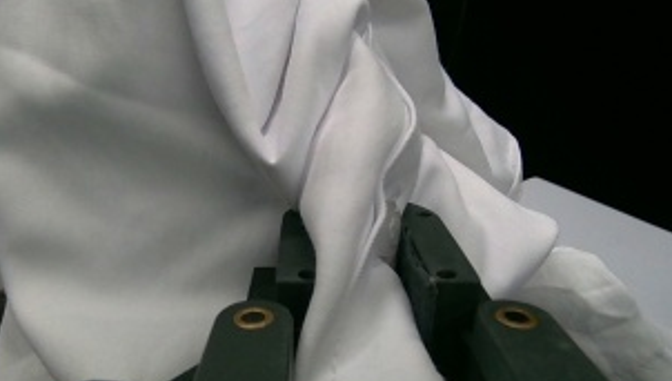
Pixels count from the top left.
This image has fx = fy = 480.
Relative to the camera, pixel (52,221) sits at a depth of 0.103m.
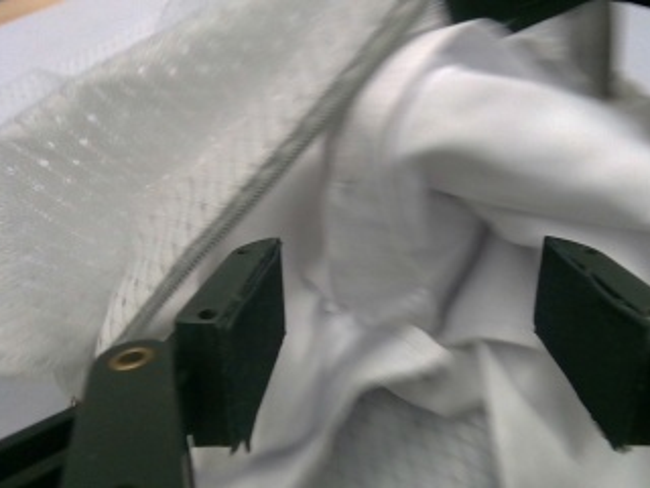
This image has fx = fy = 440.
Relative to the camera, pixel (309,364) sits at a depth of 0.158m.
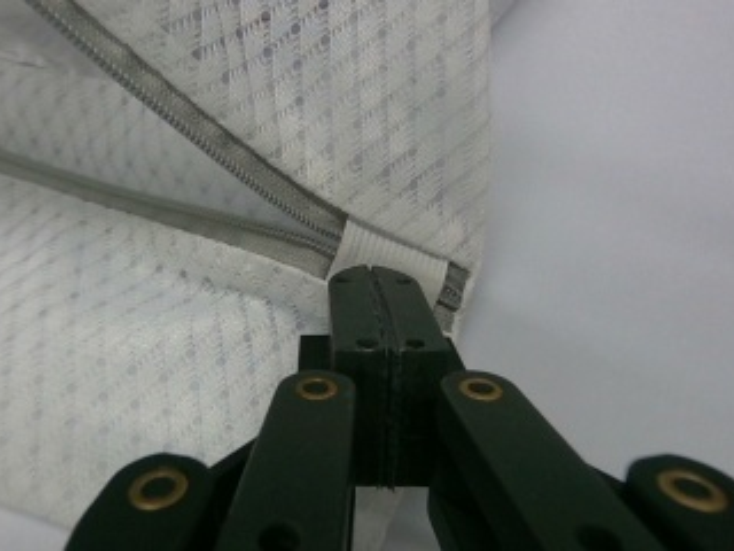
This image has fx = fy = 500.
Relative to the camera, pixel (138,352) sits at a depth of 0.124m.
